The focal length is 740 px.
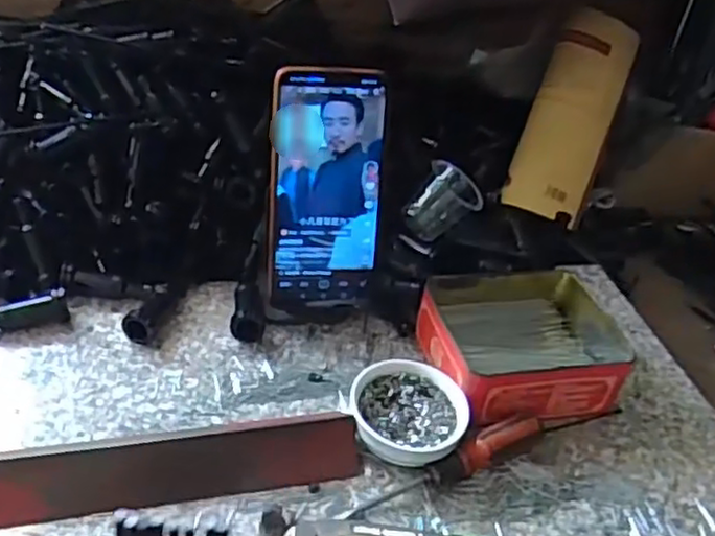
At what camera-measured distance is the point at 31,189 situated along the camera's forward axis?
0.54 meters

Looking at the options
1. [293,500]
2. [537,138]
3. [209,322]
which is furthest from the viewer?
[537,138]

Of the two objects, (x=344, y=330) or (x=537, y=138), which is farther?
(x=537, y=138)

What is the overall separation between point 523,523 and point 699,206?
473 millimetres

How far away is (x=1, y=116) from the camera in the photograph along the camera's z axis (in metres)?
0.56

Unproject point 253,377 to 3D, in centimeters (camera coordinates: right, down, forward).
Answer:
(-7.1, 7.5, 49.8)

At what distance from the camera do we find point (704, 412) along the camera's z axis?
0.54 m

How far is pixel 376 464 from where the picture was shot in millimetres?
457

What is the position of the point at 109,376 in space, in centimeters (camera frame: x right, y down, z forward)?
(-16.5, 7.2, 48.1)

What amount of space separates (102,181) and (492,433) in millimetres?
334

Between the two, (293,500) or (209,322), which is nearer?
(293,500)

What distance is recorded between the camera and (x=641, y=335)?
1.960 ft

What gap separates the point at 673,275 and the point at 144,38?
1.701ft

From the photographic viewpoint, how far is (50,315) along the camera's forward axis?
0.51 meters

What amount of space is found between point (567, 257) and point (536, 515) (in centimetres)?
29.7

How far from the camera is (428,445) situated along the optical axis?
0.45 meters

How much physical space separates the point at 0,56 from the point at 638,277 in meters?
0.60

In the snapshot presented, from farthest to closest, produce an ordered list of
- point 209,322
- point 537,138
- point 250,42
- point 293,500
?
1. point 537,138
2. point 250,42
3. point 209,322
4. point 293,500

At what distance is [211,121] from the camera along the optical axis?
1.902 ft

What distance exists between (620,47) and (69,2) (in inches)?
20.38

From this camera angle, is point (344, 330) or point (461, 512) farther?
point (344, 330)

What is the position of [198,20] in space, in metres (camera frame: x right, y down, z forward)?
(-0.135, -0.210, 0.620)

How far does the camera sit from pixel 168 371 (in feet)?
1.61
